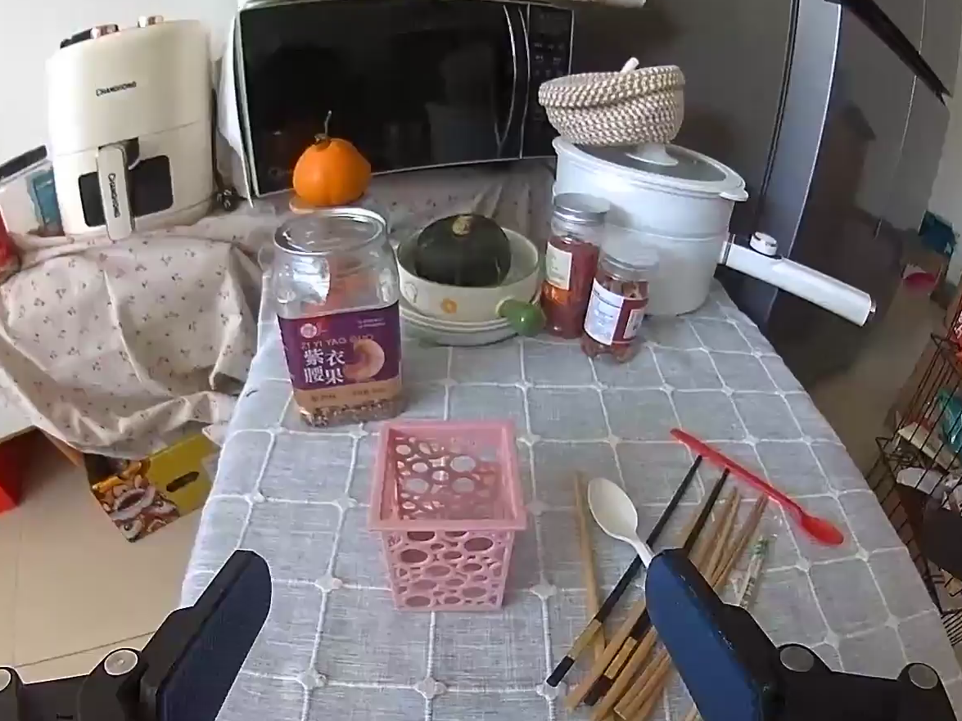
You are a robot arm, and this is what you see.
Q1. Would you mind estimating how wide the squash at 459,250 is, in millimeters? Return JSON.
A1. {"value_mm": 99}

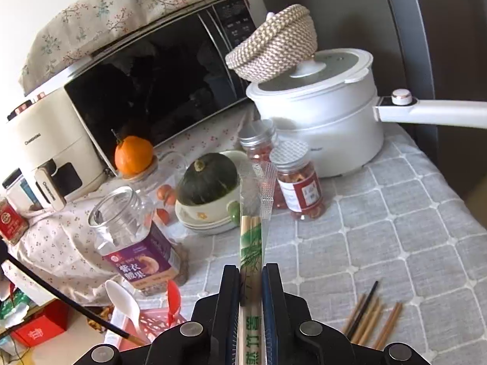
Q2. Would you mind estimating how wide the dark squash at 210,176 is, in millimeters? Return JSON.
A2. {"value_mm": 79}

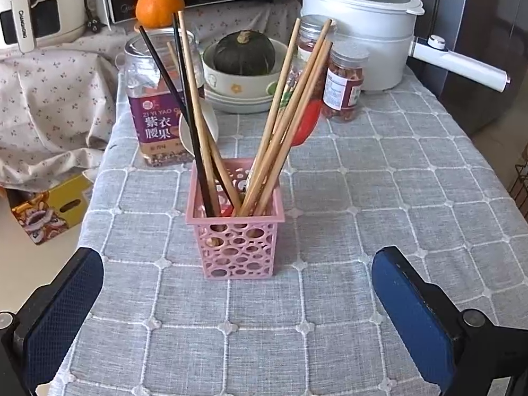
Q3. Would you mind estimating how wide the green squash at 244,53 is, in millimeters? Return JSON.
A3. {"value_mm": 100}

